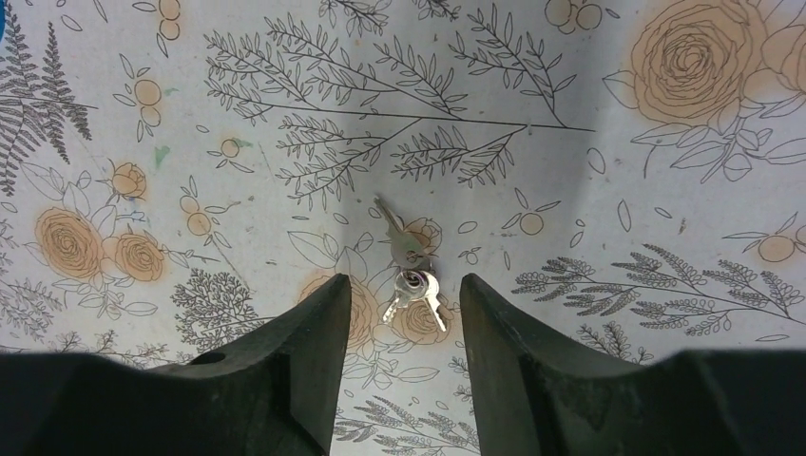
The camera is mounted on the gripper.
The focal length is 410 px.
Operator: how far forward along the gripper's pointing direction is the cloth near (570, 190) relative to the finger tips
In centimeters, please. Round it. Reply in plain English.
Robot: Looking down the gripper's axis, the fingertips are behind the cloth near (570, 190) by 3 centimetres.
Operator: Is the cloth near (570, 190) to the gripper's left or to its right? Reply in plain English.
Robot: The lateral correction needed for the cloth near (570, 190) is to the right.
